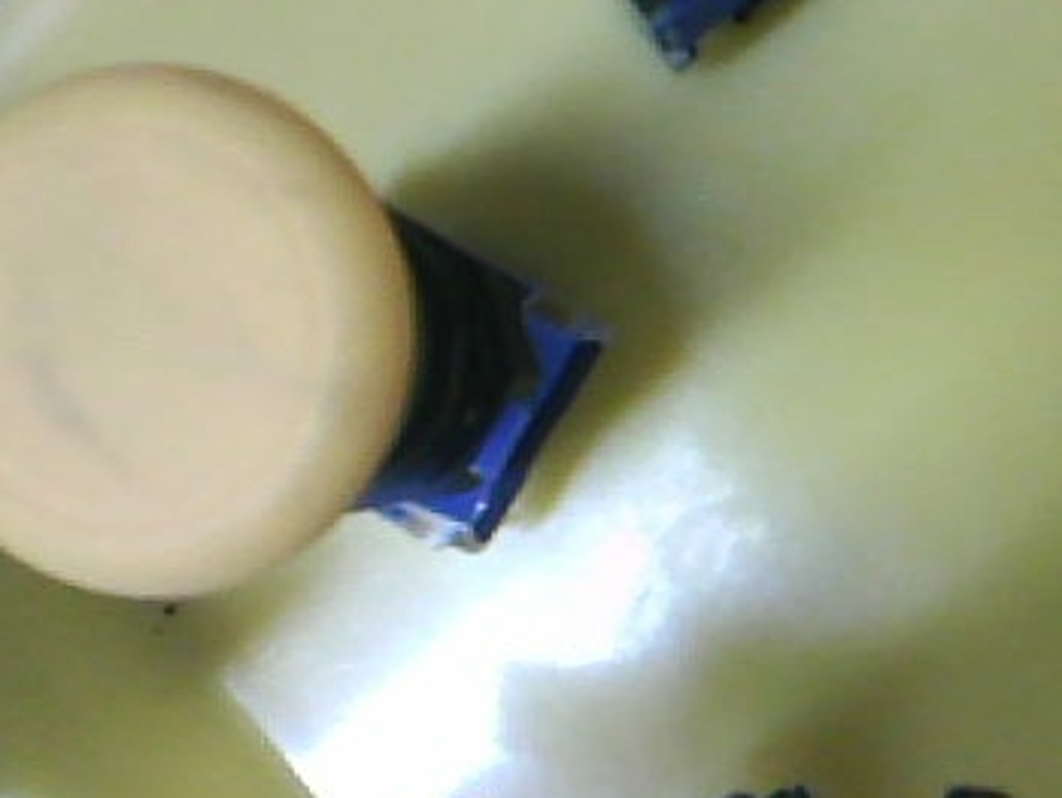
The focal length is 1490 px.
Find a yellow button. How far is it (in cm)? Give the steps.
Position in the image: (159, 307)
Opposite edges: (8, 114), (298, 548)
Size in pixels = √((298 - 8)² + (548 - 114)²) = 522 px
Actual size ≈ 3.7 cm
Distance = focal length × actual size / size in pixels = 1490 × 3.7 / 522 = 10.6 cm
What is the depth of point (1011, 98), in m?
0.174
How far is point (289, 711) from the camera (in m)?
0.187
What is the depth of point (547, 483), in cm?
18.2
